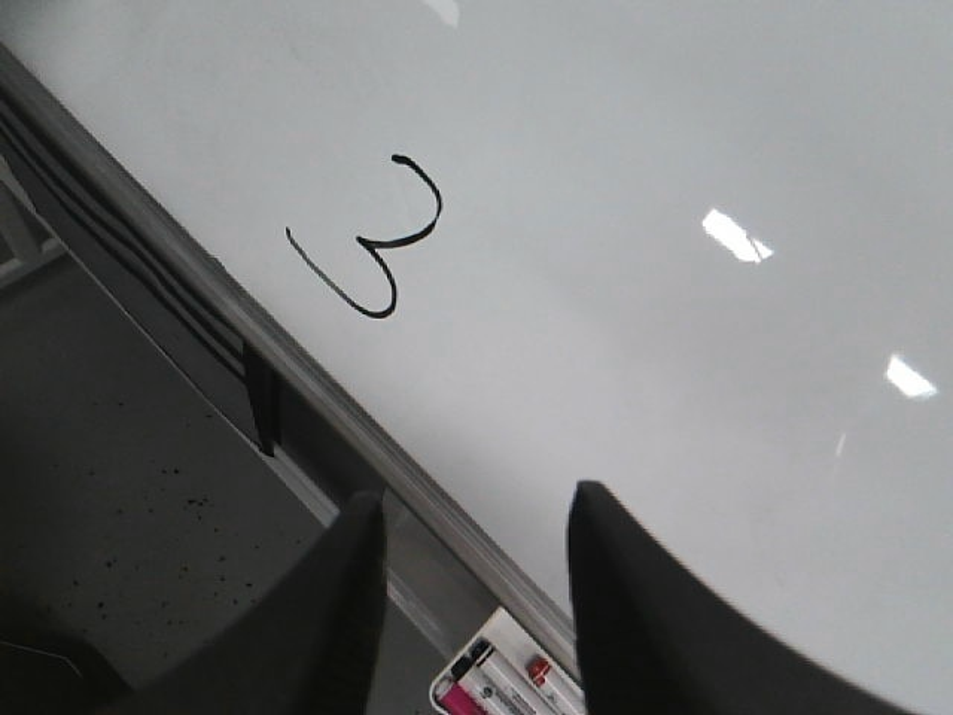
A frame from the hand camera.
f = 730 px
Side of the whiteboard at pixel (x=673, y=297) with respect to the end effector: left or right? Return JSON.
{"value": "right"}
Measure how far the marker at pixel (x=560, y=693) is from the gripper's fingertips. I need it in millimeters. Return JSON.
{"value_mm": 398}
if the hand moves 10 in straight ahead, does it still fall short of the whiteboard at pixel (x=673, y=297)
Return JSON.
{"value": false}
